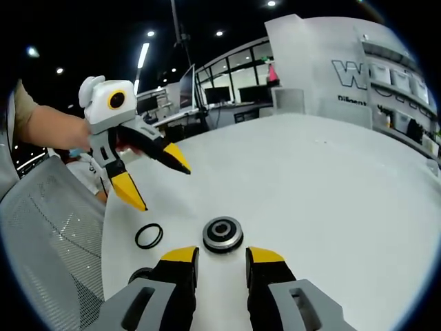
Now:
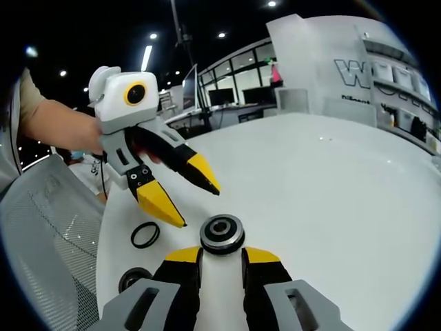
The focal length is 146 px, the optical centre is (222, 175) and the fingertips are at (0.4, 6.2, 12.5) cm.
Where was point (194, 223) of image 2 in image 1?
[196, 224]
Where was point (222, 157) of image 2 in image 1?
[218, 158]
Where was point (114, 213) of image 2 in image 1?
[114, 212]
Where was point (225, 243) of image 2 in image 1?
[226, 243]
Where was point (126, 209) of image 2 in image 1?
[125, 209]
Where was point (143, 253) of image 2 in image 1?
[148, 254]
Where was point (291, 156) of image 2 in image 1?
[285, 158]
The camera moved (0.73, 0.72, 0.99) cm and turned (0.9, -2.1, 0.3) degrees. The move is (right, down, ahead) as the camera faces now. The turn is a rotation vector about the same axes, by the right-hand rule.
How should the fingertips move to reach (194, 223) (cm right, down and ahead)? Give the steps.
In image 1: (196, 224)
Lens distortion: small
With the camera's turn undone = (196, 224) rotated by (-0.9, 2.1, -0.3) degrees = (202, 226)
Disparity in x = 202 - 194 = 8 px, too small to triangulate
Estimated depth ≈ 16.6 cm
Right of the camera ≈ -3.3 cm
Down from the camera ≈ 5.8 cm
Offset = (right, down, depth) - fingertips = (-3.3, 5.8, 16.6) - (0.4, 6.2, 12.5) = (-3.7, -0.4, 4.1) cm
Between the fingers? no
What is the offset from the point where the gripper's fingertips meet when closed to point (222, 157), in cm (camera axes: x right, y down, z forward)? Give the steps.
In image 1: (218, 158)
Lens distortion: small
With the camera's turn undone = (218, 158) rotated by (-0.9, 2.1, -0.3) degrees = (223, 160)
Disparity in y = 160 - 157 = 3 px, too small to triangulate
Estimated depth ≈ 34.0 cm
Right of the camera = (x - centre x) * depth / focal length = (222 - 222) * 34.0 / 146 = 0.0 cm
Down from the camera = (y - centre y) * depth / focal length = (157 - 175) * 34.0 / 146 = -4.2 cm
Offset = (right, down, depth) - fingertips = (0.0, -4.2, 34.0) - (0.4, 6.2, 12.5) = (-0.4, -10.4, 21.5) cm
Between the fingers? no
